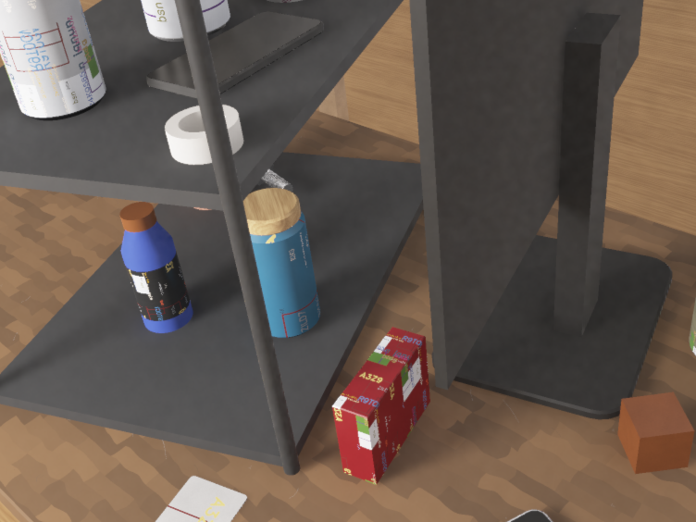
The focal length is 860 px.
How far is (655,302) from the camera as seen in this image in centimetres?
77.6

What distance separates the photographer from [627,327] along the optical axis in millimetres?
754

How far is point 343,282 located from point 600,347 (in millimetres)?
252

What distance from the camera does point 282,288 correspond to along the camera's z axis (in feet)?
2.45

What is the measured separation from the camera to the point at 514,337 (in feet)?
2.49

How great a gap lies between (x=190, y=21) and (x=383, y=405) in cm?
31.5

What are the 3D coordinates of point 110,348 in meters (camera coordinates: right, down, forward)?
(-0.223, 0.082, 0.804)

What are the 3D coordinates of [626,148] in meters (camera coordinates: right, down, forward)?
(0.757, -0.306, 2.331)

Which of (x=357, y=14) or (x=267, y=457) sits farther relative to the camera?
(x=357, y=14)

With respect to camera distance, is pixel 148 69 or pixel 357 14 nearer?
pixel 148 69

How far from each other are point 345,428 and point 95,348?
0.29 metres

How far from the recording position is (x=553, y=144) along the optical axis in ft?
2.09

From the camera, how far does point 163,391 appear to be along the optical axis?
2.459 ft

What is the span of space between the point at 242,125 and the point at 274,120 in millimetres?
22

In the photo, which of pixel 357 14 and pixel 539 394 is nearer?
pixel 539 394

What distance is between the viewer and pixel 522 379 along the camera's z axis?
716 mm

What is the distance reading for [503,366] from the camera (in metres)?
0.73

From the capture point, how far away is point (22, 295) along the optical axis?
0.91 meters

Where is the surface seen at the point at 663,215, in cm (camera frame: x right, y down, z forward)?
(76.0, -11.0, 206.5)

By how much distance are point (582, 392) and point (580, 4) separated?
0.30 meters

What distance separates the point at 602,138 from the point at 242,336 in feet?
1.20
